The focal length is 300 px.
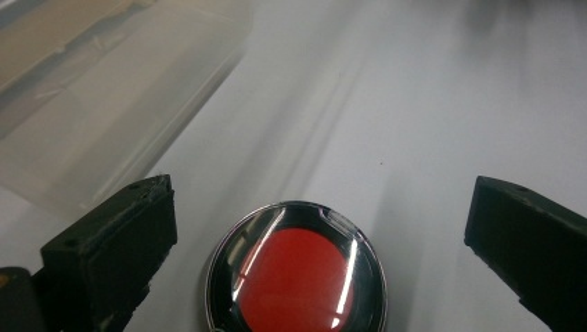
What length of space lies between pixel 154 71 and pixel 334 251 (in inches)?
5.35

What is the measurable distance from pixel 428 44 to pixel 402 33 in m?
0.019

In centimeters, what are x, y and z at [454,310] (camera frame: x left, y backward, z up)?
(-6.1, -11.2, -5.4)

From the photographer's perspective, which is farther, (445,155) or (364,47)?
(364,47)

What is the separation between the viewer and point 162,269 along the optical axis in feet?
0.367

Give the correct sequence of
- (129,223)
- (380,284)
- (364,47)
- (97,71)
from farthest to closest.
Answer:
(364,47), (97,71), (380,284), (129,223)

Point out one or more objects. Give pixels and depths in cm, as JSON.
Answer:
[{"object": "disc", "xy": [296, 275], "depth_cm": 10.7}, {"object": "drawer", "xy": [89, 89], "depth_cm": 15.5}]

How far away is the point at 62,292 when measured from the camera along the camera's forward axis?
0.053 meters

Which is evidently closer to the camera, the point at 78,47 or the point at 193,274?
the point at 193,274

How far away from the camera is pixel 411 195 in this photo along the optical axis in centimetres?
13.6

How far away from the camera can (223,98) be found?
159mm

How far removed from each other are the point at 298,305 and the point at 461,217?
0.270 feet

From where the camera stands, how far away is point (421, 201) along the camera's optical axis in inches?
5.32

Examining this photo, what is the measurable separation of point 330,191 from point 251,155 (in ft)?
0.132

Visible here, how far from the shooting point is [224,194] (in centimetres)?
13.0

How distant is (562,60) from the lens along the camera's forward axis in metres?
0.196

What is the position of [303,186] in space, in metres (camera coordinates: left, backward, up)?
(-0.005, -0.135, -0.009)

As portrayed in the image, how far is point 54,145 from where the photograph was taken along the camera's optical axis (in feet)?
0.445
